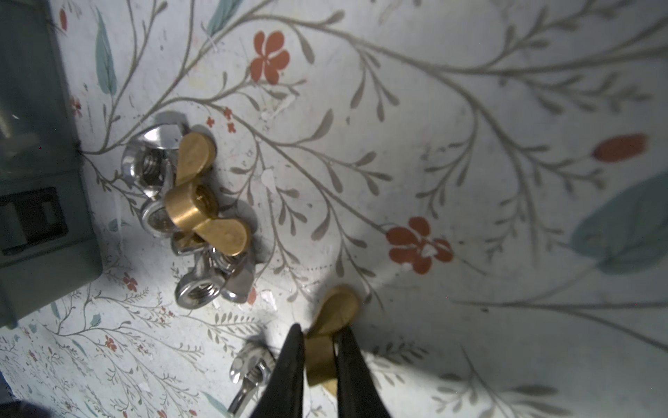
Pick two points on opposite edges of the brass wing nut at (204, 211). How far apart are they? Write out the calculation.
Physical size ≈ 4.3 cm
Opposite edges: (178, 149), (221, 252)
Size in the image = sqrt((221 - 178)^2 + (252 - 149)^2) = 112 px
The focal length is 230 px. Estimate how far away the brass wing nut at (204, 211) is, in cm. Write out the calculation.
Depth = focal length * physical size / size in the image = 230 * 4.3 / 112 = 8.8 cm
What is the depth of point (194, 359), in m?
0.15
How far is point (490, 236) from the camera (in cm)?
6.7
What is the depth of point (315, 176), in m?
0.08
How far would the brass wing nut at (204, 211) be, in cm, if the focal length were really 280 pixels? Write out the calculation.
Depth = focal length * physical size / size in the image = 280 * 4.3 / 112 = 10.8 cm
